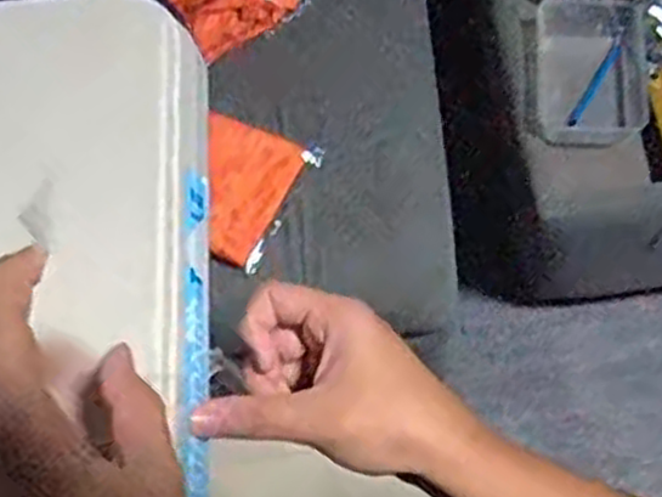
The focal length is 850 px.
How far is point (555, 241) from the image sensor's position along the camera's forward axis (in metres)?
1.056

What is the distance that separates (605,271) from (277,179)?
18.77 inches

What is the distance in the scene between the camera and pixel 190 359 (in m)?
0.415

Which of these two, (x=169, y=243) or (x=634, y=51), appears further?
(x=634, y=51)

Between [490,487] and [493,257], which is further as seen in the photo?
[493,257]

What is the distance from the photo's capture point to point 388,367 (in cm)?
42.6

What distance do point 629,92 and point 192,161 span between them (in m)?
0.616

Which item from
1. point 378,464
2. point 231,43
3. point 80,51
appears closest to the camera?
point 378,464

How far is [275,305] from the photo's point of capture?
1.462 feet

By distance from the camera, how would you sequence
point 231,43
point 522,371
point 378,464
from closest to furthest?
point 378,464
point 231,43
point 522,371

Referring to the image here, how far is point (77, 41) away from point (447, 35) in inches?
21.99

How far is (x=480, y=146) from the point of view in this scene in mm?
1016

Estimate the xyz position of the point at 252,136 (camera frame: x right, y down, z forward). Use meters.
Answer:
(-0.071, -0.105, 0.820)

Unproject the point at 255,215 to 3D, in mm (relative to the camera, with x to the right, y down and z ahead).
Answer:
(-65, -30, 794)

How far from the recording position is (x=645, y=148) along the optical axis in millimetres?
871

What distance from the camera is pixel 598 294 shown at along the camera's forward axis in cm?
108.2

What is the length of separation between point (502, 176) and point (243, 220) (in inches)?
14.87

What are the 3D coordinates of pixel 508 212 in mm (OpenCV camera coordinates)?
(226, -47, 1065)

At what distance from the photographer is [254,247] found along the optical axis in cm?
76.9

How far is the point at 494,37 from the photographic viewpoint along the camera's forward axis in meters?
0.944

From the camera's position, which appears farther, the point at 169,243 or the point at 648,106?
the point at 648,106

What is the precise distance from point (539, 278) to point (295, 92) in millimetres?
437

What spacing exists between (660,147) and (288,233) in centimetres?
40.4
